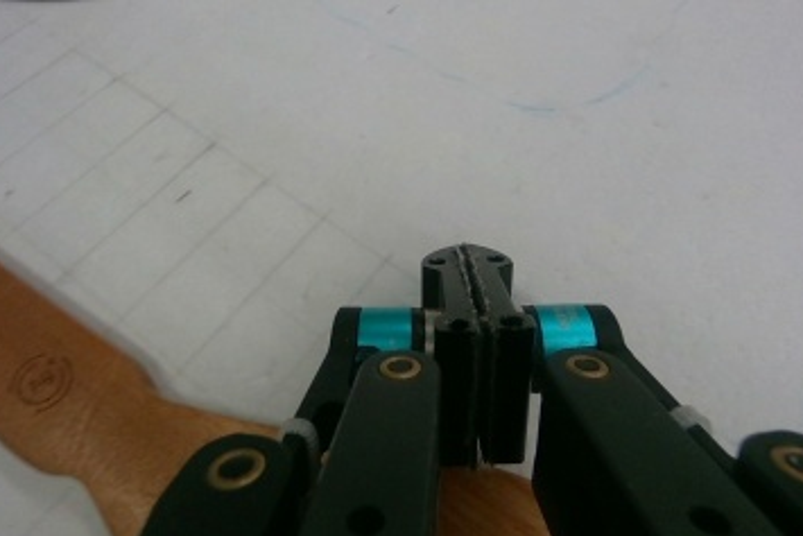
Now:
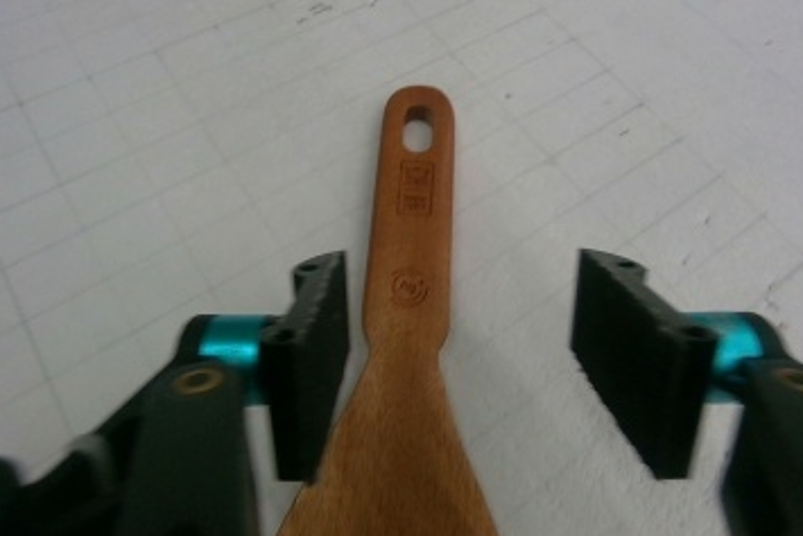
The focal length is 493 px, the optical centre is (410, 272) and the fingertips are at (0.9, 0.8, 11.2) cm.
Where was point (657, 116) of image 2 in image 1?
[234, 156]
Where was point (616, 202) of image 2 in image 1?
[164, 312]
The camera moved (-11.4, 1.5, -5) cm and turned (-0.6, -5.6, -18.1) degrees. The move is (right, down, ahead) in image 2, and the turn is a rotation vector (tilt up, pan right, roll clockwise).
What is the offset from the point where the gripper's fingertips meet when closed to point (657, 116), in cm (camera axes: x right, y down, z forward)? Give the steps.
In image 1: (234, 156)
Lens distortion: small
Without the rotation = (234, 156) rotated by (0.6, 5.6, 18.1) degrees = (329, 113)
Shift in x = 329 − 657 = -328 px
Pixels from centre = 329 − 410 = -81 px
Depth = (focal length × move right − pixels from centre × move ahead) / shift = (493 × (-11.4) − (-81) × (-5)) / (-328) = (-5620.2 − 405) / (-328) = -6025.2 / (-328) = 18.4 cm
Right of the camera = (x − centre x) × depth / focal length = (657 − 410) × 18.4 / 493 = 9.2 cm
Down from the camera = (y − centre y) × depth / focal length = (116 − 272) × 18.4 / 493 = -5.8 cm
From the fingertips = (right, down, depth) − fingertips = (9.2, -5.8, 18.4) − (0.9, 0.8, 11.2) = (8.3, -6.6, 7.2) cm
Between the fingers? no
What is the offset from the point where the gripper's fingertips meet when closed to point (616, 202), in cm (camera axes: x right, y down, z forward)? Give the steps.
In image 1: (164, 312)
Lens distortion: small
Without the rotation = (164, 312) rotated by (0.6, 5.6, 18.1) degrees = (221, 238)
Shift in x = 221 − 616 = -395 px
Pixels from centre = 221 − 410 = -189 px
Depth = (focal length × move right − pixels from centre × move ahead) / shift = (493 × (-11.4) − (-189) × (-5)) / (-395) = (-5620.2 − 945) / (-395) = -6565.2 / (-395) = 16.6 cm
Right of the camera = (x − centre x) × depth / focal length = (616 − 410) × 16.6 / 493 = 6.9 cm
Down from the camera = (y − centre y) × depth / focal length = (202 − 272) × 16.6 / 493 = -2.4 cm
From the fingertips = (right, down, depth) − fingertips = (6.9, -2.4, 16.6) − (0.9, 0.8, 11.2) = (6.0, -3.2, 5.4) cm
Between the fingers? no
